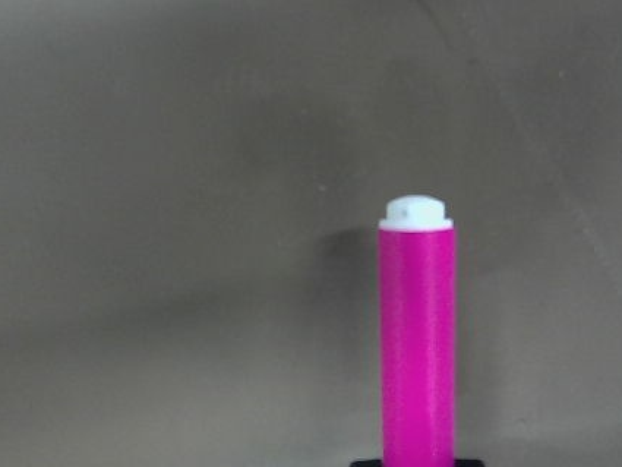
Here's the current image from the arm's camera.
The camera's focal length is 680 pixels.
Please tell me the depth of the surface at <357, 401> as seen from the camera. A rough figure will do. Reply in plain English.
Estimated at 7 in.
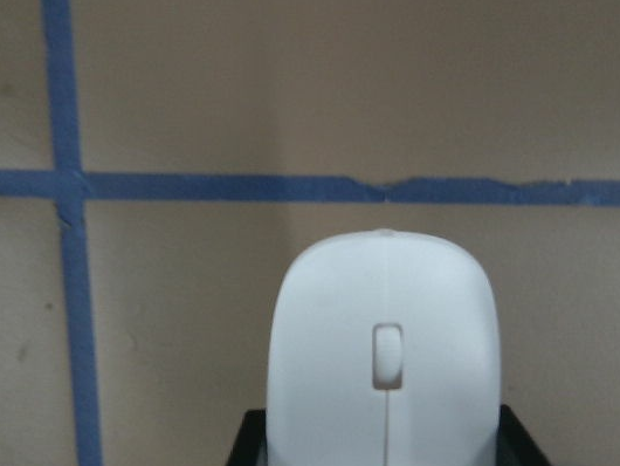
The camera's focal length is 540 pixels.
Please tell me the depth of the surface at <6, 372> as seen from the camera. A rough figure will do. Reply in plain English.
Estimated at 9 in.
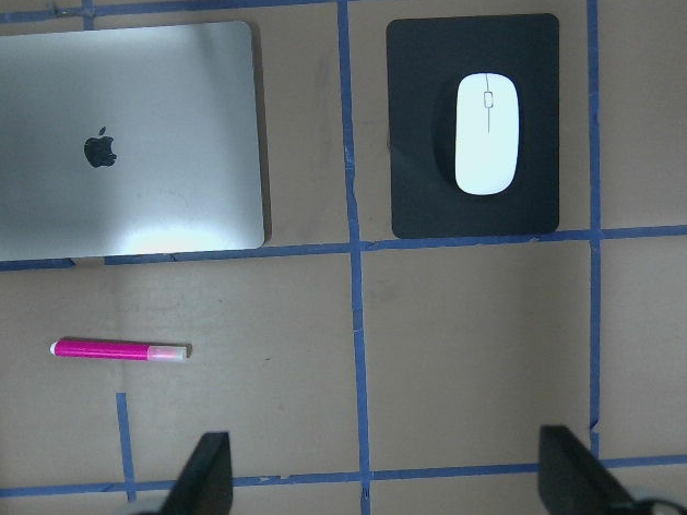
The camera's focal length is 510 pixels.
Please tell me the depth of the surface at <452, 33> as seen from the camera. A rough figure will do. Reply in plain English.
Estimated at 19 in.
